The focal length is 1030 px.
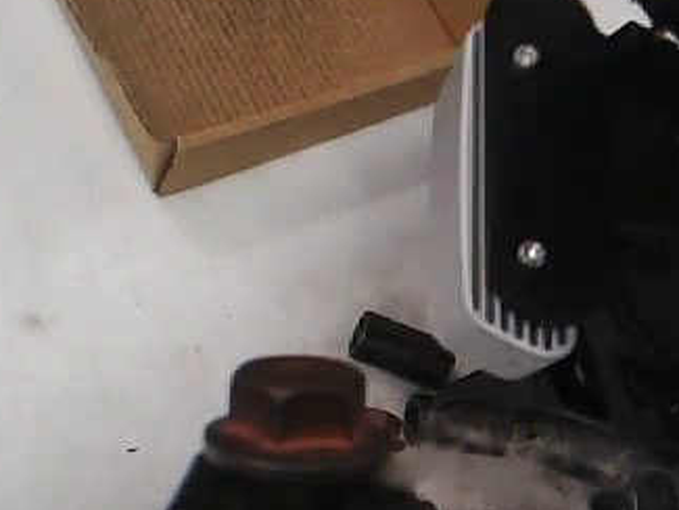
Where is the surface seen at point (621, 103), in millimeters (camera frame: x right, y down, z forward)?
(57, -31, 213)

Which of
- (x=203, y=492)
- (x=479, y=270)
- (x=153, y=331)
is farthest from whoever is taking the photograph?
(x=153, y=331)

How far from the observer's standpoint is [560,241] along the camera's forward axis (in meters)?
0.20

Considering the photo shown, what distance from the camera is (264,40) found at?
407 millimetres

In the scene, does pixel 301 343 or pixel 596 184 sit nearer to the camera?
pixel 596 184

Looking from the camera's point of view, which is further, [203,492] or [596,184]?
[596,184]

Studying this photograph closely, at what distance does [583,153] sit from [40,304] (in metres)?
0.20

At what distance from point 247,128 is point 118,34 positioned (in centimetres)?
8.2

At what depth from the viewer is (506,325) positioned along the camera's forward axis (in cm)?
19.6

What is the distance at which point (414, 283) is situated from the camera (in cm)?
38.6

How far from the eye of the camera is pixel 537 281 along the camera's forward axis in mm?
197

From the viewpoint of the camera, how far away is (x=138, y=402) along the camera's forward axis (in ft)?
1.11

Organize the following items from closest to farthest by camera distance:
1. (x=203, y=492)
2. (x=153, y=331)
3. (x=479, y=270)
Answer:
(x=203, y=492)
(x=479, y=270)
(x=153, y=331)

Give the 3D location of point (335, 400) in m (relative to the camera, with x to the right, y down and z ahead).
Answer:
(0.000, 0.015, 0.106)

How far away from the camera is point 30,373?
1.084 ft

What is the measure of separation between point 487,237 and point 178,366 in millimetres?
176

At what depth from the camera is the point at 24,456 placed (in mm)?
320

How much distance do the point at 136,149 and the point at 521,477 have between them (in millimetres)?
178

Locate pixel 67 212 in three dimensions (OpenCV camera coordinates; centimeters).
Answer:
(-9.5, -1.5, 35.6)

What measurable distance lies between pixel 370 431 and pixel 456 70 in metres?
0.11

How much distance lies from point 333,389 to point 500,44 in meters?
0.12

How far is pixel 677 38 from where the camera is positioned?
215 millimetres
